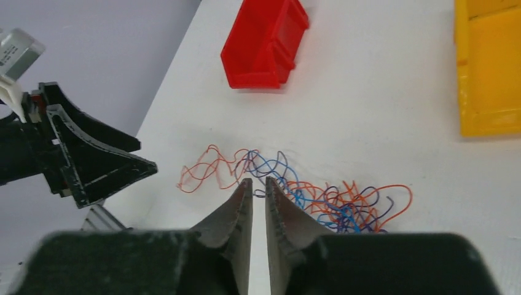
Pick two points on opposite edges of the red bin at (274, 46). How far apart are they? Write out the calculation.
Physical span ≈ 13.4 cm
Edge pixels: (230, 32), (296, 55)
Apparent span = √((296 - 230)² + (55 - 32)²) = 70 px
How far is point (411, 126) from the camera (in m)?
0.34
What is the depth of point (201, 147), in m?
0.56
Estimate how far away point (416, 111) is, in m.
0.34
